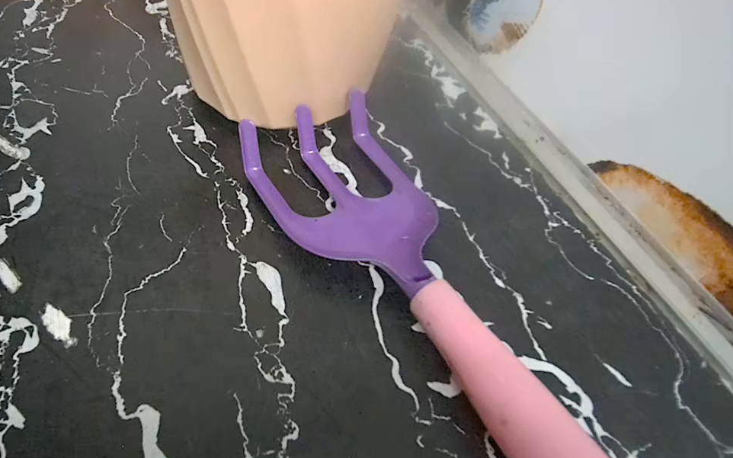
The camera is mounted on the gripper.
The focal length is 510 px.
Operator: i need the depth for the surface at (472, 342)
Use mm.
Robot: ~190 mm
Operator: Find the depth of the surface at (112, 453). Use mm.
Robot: ~157 mm
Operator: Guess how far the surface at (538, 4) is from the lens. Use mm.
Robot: ~372 mm
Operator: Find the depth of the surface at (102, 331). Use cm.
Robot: ~18.4 cm
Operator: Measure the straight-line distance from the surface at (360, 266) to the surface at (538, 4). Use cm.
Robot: ~24.3 cm
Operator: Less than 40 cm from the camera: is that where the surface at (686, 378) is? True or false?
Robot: True
